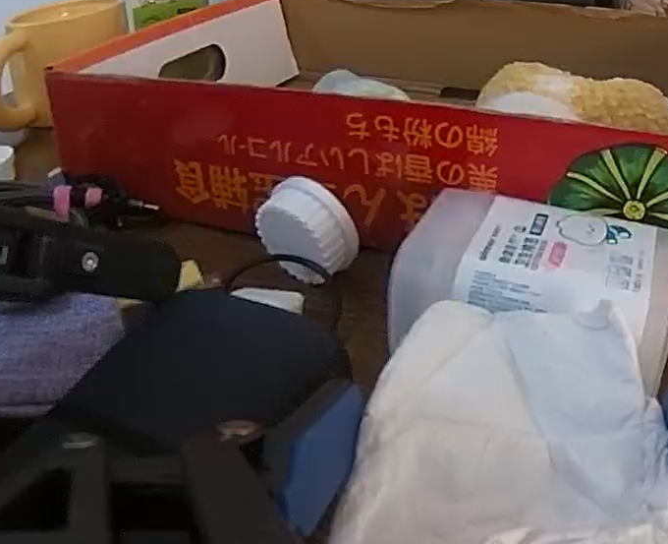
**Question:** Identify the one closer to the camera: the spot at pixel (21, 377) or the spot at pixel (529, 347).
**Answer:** spot at pixel (529, 347)

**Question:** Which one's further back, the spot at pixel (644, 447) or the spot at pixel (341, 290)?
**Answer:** spot at pixel (341, 290)

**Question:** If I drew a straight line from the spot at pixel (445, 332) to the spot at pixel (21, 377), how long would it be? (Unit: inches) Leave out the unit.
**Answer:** 6.0

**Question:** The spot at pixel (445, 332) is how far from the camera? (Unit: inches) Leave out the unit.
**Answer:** 6.7

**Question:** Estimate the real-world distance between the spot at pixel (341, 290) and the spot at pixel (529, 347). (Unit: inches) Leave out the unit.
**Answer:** 5.1

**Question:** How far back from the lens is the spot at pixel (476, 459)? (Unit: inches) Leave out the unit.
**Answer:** 5.4

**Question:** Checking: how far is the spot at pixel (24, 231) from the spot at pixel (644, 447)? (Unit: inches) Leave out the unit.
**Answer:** 5.6

